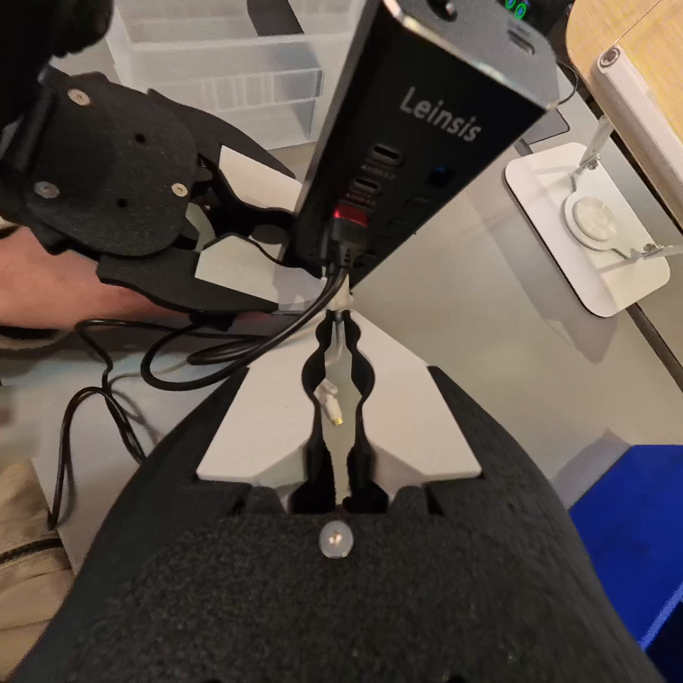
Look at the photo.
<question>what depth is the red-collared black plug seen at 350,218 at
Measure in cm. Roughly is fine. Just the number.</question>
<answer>11</answer>
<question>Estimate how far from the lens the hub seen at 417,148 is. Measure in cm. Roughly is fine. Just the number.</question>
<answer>8</answer>
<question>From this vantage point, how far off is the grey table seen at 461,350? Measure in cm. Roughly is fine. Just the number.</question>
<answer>29</answer>
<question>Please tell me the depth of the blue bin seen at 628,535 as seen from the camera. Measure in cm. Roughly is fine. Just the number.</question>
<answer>21</answer>
